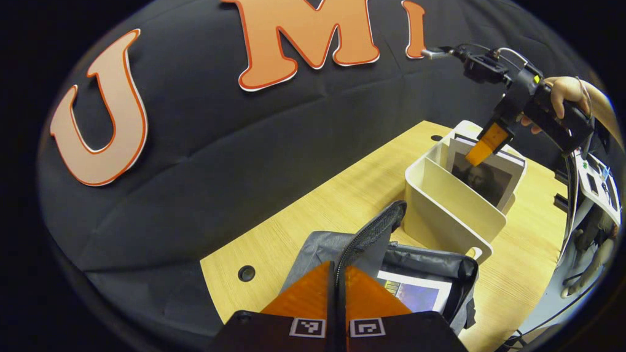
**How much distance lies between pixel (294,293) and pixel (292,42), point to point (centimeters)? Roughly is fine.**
43 cm

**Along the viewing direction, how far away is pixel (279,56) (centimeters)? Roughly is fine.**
31 cm

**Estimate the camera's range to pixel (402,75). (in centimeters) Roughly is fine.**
54 cm

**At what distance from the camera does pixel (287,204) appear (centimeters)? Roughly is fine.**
60 cm

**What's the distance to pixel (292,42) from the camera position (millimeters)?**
300 mm

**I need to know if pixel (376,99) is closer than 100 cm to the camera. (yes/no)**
Yes

